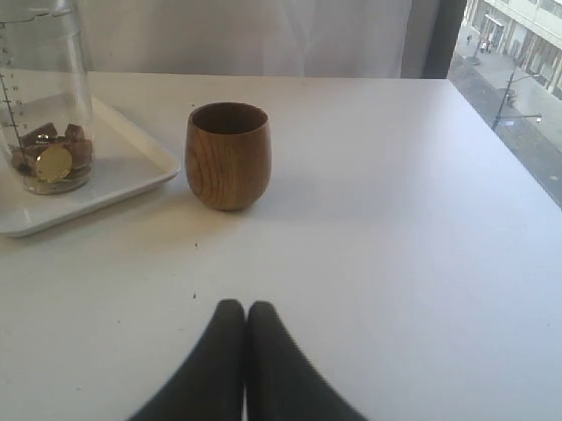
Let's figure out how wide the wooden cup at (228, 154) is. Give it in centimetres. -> ~7.9 centimetres
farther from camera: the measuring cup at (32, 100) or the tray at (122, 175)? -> the tray
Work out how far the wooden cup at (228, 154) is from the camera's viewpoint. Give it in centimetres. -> ~42.4 centimetres
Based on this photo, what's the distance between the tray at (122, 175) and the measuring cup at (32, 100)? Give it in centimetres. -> ~11.7 centimetres
